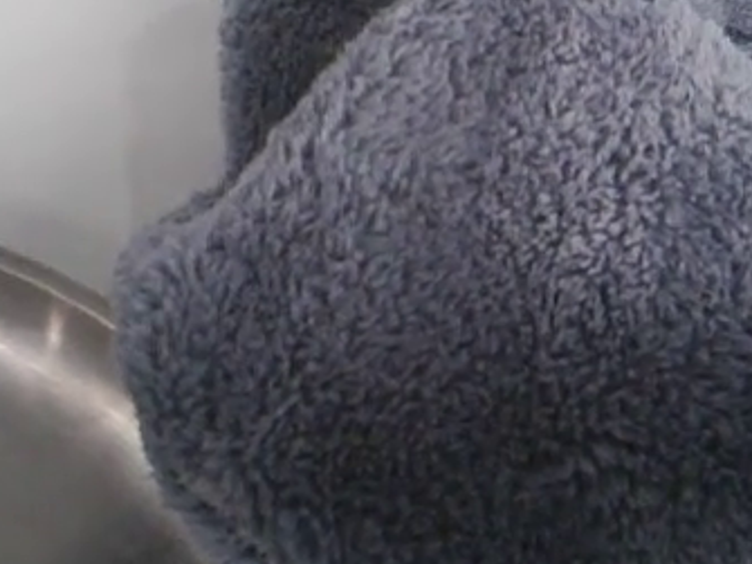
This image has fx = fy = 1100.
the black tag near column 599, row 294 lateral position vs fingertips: not in the image
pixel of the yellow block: no yellow block in view
can see the plush dark grey-blue towel: yes
